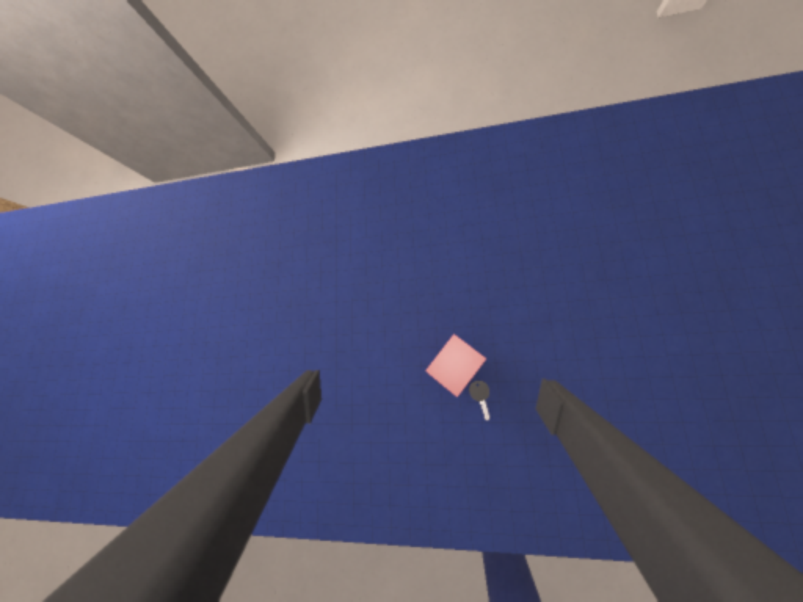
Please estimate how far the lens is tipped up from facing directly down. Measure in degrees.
15
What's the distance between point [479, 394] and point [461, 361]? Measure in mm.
88
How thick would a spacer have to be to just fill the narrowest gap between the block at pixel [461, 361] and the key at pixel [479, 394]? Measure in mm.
11
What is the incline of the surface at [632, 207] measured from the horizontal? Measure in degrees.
0
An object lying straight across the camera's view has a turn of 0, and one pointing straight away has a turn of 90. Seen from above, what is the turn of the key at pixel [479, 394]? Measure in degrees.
86
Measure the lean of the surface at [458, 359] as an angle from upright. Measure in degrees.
90
